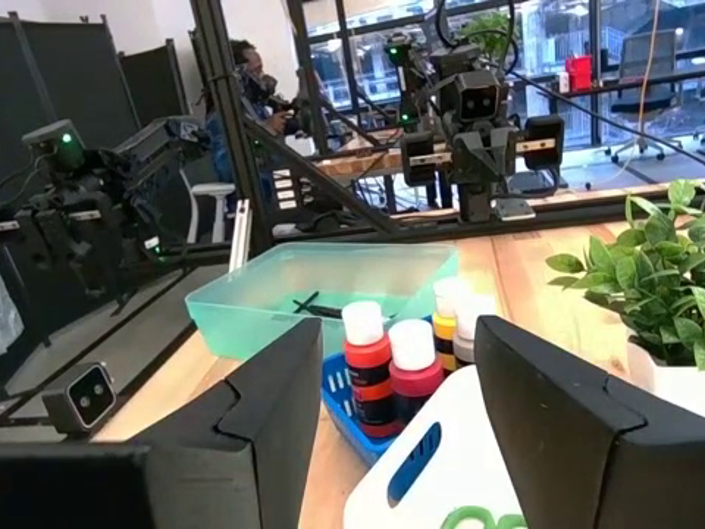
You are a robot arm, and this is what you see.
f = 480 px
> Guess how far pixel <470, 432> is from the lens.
Around 11.4 inches.
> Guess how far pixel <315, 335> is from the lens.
Around 3.8 inches.
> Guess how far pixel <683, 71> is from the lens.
Around 156.5 inches.
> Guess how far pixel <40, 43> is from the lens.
Around 108.0 inches.
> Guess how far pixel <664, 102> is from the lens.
Around 164.8 inches.
